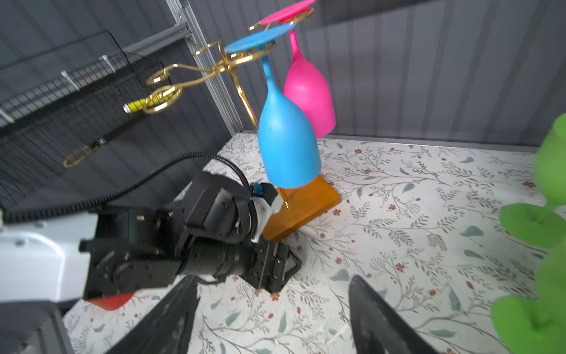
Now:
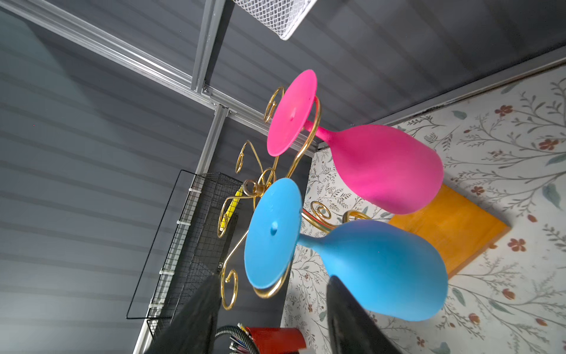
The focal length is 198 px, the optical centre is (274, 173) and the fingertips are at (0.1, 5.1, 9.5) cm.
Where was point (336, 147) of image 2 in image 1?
[296, 63]
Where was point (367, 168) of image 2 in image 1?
[306, 85]
